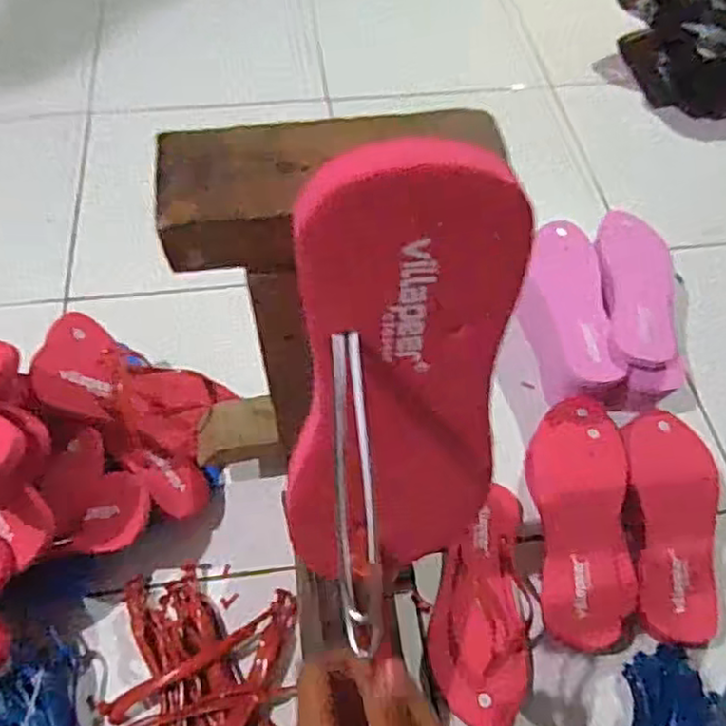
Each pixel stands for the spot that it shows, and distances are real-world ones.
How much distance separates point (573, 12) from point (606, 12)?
2.27 inches

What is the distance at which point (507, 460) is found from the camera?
833mm

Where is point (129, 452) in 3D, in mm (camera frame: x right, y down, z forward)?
(-236, 91, 685)

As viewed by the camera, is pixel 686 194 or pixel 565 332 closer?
pixel 565 332

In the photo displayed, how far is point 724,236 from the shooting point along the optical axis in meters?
1.203

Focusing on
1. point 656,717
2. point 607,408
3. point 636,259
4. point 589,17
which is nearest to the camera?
point 656,717

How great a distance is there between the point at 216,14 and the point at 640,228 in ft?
3.020

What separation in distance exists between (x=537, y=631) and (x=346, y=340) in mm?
550

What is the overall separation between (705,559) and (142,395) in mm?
595

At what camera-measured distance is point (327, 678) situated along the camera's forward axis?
1.170ft

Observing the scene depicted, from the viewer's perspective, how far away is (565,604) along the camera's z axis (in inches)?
26.05

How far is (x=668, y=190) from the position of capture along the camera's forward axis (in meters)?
1.236

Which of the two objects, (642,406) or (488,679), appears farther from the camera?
(642,406)

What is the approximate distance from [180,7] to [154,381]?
92.0 cm

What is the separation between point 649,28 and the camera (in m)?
1.158

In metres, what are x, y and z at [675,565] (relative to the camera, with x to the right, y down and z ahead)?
(0.311, 0.202, 0.675)

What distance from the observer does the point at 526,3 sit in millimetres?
1239

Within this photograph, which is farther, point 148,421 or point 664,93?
point 664,93

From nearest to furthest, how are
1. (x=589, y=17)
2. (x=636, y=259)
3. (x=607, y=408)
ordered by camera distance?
(x=607, y=408) < (x=636, y=259) < (x=589, y=17)

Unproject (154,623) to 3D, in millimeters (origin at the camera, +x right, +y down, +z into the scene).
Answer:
(-206, 258, 670)

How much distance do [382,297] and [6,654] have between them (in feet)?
1.861

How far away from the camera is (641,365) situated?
2.528 feet

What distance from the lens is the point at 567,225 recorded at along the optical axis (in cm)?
87.7
